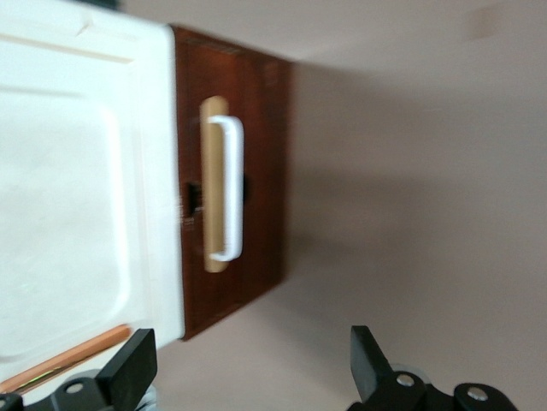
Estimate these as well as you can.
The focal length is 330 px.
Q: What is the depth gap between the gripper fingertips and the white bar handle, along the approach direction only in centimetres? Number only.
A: 21.5
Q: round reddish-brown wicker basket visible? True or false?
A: False.
